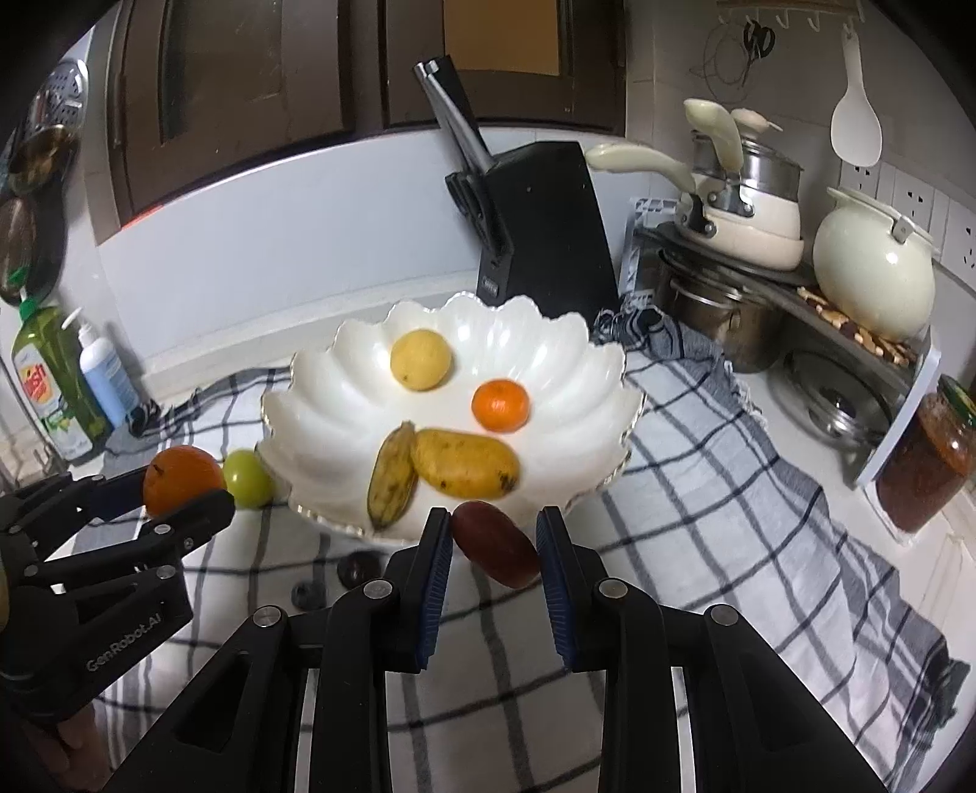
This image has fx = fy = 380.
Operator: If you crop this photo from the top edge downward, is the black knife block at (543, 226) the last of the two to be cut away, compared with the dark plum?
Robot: no
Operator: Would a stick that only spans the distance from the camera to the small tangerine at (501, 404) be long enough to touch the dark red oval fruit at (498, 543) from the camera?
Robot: yes
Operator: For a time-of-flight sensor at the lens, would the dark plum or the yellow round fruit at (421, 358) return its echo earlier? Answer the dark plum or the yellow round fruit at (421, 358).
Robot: the dark plum
